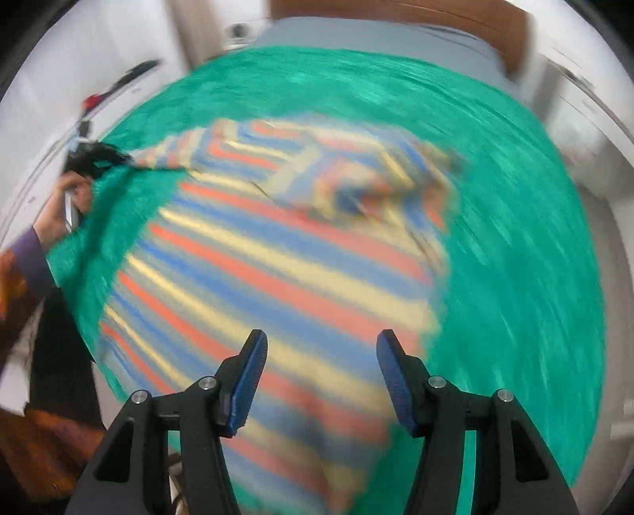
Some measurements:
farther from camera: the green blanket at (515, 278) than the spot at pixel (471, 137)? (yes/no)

no

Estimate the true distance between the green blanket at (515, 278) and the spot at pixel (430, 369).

My estimate is 15.6 centimeters.

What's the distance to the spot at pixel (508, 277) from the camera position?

22.3 centimeters, roughly.

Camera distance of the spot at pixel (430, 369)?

About 19.1 centimeters.

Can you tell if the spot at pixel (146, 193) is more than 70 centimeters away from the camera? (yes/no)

no

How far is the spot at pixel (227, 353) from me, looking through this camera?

20.4 centimeters from the camera.

